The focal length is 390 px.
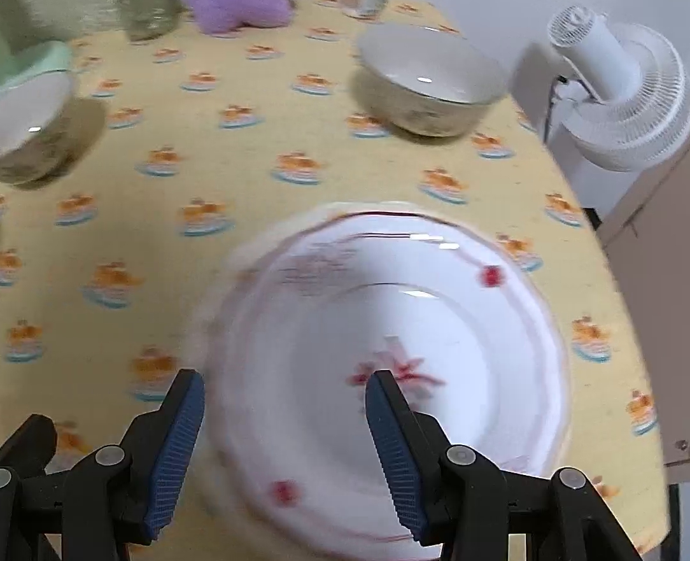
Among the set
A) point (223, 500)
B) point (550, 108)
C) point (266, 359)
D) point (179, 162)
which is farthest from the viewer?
point (550, 108)

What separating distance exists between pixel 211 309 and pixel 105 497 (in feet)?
0.46

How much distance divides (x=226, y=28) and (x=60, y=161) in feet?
0.85

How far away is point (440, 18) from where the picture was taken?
46.1 centimetres

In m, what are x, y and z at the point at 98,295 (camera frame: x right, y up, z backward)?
(-0.167, -0.011, -0.230)

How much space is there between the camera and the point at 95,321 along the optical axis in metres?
0.22

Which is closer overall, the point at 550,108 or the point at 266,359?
the point at 266,359

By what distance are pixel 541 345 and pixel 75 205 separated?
13.67 inches

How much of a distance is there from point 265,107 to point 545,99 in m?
0.69

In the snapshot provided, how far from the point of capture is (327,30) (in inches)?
16.08

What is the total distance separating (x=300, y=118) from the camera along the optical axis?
32.3 centimetres

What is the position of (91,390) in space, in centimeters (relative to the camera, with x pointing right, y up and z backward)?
(-15.6, -7.0, -20.1)

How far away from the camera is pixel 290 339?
0.648ft

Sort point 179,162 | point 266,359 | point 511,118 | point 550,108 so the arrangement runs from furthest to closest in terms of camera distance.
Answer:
point 550,108 → point 511,118 → point 179,162 → point 266,359

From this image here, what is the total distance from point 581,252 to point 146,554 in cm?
37.4

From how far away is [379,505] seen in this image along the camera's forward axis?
6.43 inches

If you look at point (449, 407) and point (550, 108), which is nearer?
point (449, 407)

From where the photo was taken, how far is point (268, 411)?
0.17 m

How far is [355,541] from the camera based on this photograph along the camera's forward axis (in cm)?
14.0

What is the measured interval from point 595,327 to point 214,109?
371mm

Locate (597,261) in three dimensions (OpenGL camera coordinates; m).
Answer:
(0.216, 0.016, -0.283)

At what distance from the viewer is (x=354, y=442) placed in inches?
7.22

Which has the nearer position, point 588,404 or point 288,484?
point 288,484
